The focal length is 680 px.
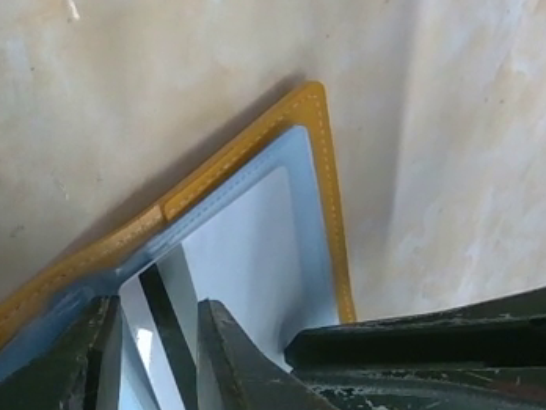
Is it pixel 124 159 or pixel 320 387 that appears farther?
pixel 320 387

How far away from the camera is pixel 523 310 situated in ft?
0.61

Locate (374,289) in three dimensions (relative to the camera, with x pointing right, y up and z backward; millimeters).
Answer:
(34, -30, -246)

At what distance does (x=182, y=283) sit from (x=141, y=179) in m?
0.03

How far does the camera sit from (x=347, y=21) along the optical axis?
19.1cm

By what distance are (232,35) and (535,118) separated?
18.5 centimetres

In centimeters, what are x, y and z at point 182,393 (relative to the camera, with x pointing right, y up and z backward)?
(-2.4, -5.0, -17.5)

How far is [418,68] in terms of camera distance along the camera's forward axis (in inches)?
8.82

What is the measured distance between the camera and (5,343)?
0.443 ft

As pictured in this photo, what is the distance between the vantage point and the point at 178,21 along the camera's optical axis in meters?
0.15

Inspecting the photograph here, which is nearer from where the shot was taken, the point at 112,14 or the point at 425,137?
the point at 112,14

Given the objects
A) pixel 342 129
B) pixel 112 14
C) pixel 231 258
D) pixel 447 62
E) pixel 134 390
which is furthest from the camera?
pixel 447 62

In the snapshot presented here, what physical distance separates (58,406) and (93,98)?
0.237 feet

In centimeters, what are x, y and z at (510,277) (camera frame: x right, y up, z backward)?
(10.9, -3.4, -34.0)

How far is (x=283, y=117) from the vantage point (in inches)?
7.10

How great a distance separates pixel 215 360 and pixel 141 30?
70 mm

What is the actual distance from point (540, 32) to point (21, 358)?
23.1cm

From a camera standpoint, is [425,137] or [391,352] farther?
[425,137]

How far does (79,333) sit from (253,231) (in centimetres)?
7.7

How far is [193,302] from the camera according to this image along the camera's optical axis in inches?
6.79

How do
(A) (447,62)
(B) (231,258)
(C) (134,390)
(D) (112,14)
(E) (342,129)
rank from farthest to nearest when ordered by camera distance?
(A) (447,62), (E) (342,129), (B) (231,258), (C) (134,390), (D) (112,14)

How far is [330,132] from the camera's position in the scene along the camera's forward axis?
19.8 cm

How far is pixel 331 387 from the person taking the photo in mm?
181
